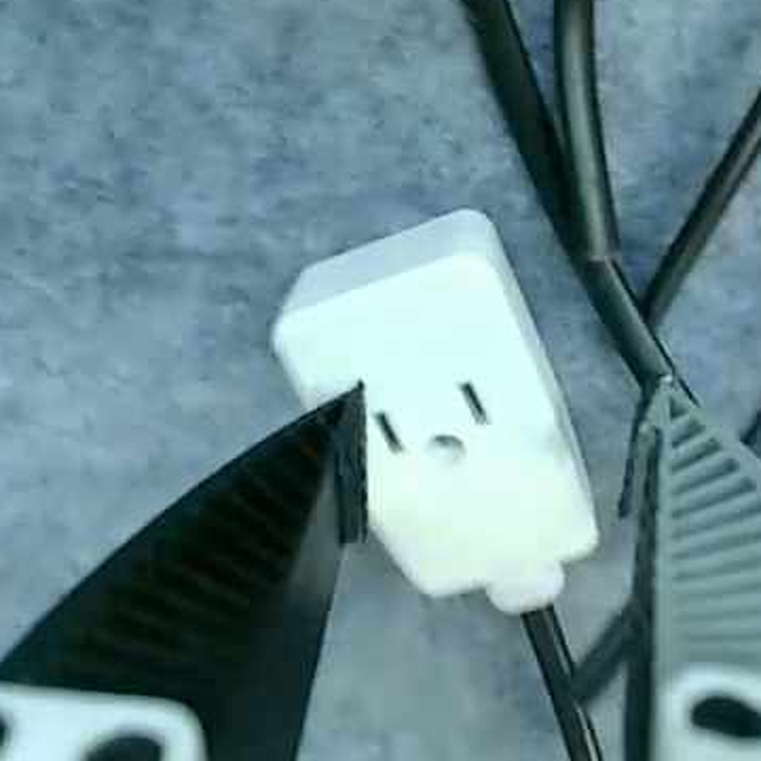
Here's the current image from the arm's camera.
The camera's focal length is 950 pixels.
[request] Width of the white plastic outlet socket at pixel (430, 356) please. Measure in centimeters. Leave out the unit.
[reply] 2.7
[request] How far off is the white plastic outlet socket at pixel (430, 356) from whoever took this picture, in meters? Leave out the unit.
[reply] 0.122
